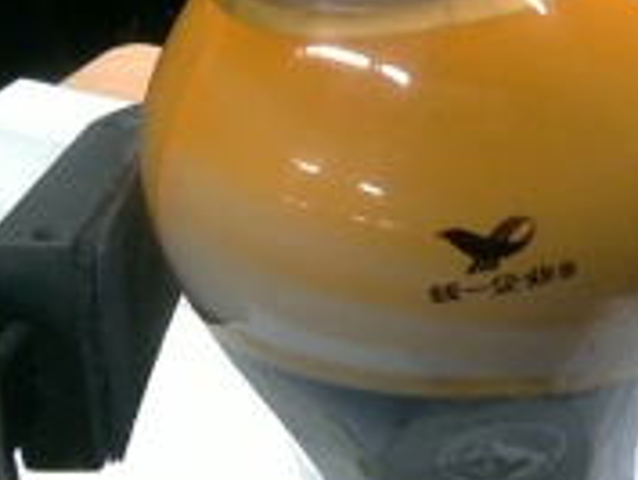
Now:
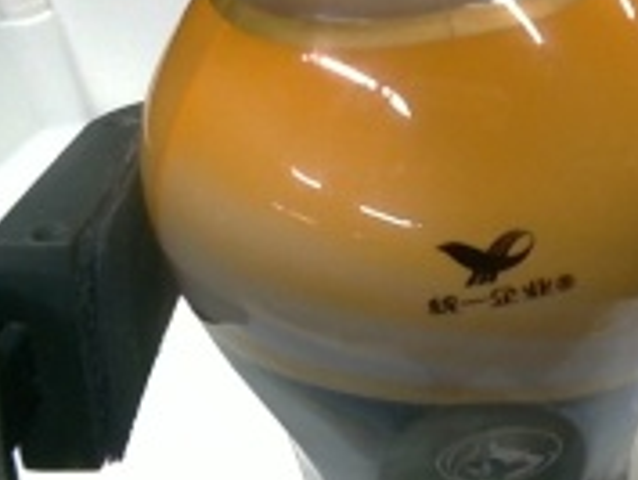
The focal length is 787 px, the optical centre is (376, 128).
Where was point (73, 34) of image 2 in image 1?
out of view
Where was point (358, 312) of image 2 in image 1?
moved
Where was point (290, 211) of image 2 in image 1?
moved
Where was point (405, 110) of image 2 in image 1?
moved
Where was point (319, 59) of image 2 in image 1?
moved
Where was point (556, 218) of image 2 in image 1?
moved
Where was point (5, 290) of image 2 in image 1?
on the gripper
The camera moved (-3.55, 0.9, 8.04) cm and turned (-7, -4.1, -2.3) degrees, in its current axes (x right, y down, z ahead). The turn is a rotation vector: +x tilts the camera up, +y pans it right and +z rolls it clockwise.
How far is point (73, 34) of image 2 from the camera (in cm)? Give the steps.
Match in image 1: out of view, so can't triangulate
Depth by eye ≈ 31.5 cm
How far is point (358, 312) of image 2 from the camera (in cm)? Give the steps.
Match in image 1: it moved, so can't triangulate
Depth by eye ≈ 6.6 cm
